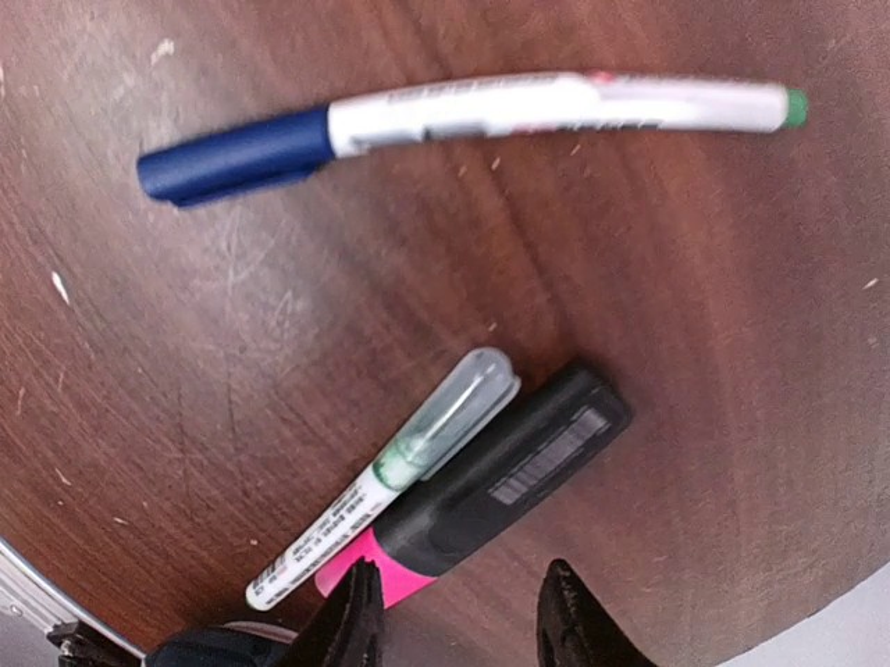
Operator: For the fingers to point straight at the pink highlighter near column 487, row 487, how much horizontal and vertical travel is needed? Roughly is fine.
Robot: 7 mm right, 8 mm up
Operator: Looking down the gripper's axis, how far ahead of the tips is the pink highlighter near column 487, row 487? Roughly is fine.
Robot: 24 mm
